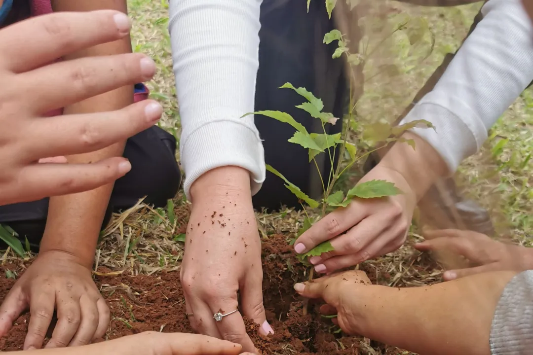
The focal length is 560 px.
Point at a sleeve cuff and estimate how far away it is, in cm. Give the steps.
Position in the image: (222, 152)
Edge pixels: (181, 153), (263, 149)
Apparent size = √((263 - 181)² + (153 - 149)²) = 82 px
Physical size ≈ 10.1 cm
Distance = focal length · physical size / apparent size = 560 · 10.1 / 82 = 69.0 cm
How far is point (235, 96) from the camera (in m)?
0.72
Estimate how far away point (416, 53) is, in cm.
50.7
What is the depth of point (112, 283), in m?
0.79
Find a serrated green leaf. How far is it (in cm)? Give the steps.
Position in the image: (281, 119)
Edge pixels: (245, 114), (306, 129)
Apparent size = √((306 - 245)² + (129 - 114)²) = 63 px
Physical size ≈ 6.6 cm
Distance = focal length · physical size / apparent size = 560 · 6.6 / 63 = 58.7 cm
